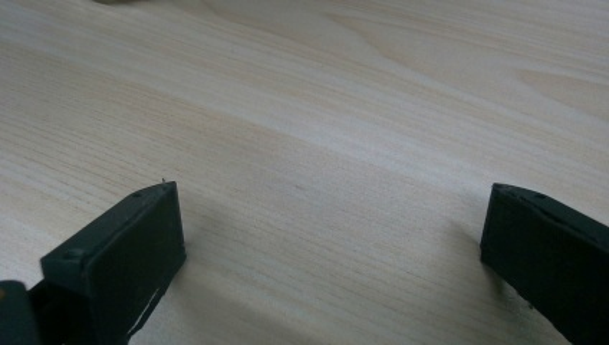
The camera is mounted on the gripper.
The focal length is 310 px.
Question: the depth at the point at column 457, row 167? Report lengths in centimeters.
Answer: The point at column 457, row 167 sits about 11.1 cm away.

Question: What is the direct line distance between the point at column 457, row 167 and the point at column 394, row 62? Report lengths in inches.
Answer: Approximately 2.1 in.

